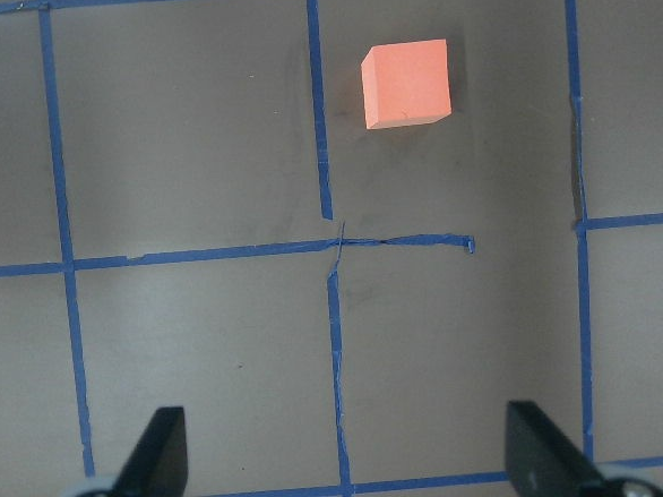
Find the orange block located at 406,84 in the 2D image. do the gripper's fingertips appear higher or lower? lower
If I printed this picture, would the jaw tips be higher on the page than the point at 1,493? yes
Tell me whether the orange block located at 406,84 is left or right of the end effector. right
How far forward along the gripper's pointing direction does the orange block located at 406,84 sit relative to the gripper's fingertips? 28.3 cm
